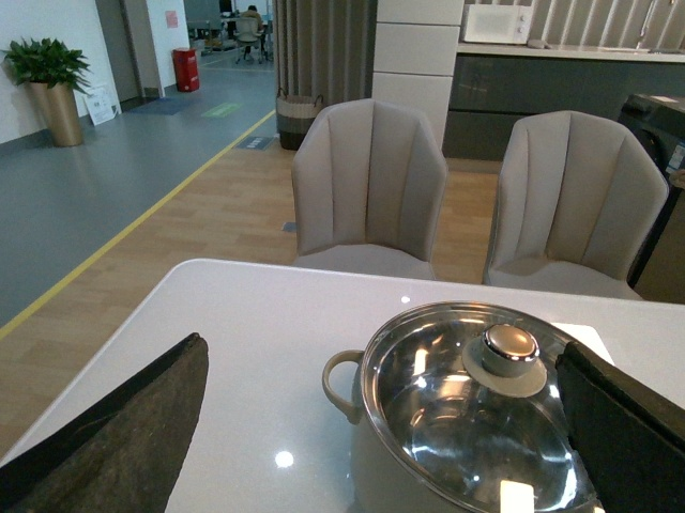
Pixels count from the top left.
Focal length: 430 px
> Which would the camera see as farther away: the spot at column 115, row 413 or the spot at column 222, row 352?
spot at column 222, row 352
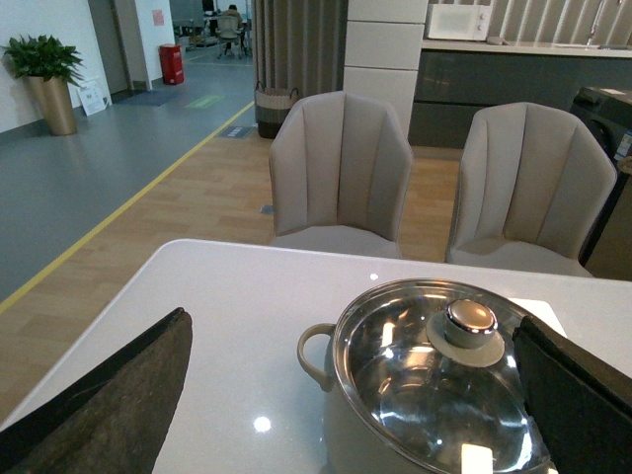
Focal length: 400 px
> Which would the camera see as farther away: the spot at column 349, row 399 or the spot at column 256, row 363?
spot at column 256, row 363
